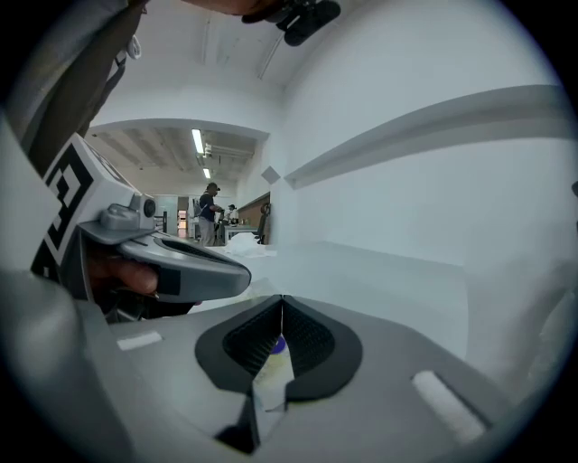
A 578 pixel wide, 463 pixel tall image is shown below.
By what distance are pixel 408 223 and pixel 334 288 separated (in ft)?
2.11

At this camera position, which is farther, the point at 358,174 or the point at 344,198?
the point at 344,198

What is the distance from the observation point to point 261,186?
9.122 ft

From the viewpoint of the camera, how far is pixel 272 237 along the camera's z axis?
196.2 centimetres

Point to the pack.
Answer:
[271,367]

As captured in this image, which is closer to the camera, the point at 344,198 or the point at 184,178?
the point at 344,198

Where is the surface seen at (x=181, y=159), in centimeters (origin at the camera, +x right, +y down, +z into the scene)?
(-394.3, -260.9, 401.2)

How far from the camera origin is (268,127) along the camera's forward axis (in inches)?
63.97

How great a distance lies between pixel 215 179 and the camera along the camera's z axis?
486.7cm

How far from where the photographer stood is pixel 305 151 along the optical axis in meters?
1.26

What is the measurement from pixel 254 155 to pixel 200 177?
2872 mm

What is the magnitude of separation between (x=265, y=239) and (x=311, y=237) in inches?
39.68

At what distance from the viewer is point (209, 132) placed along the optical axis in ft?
8.87

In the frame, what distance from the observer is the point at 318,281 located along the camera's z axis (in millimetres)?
392

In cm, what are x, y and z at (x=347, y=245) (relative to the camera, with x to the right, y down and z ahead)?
(47.2, 12.6, 102.9)

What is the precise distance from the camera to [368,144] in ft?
2.58

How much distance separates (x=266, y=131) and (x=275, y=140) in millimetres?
178

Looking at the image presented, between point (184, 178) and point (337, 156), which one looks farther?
point (184, 178)
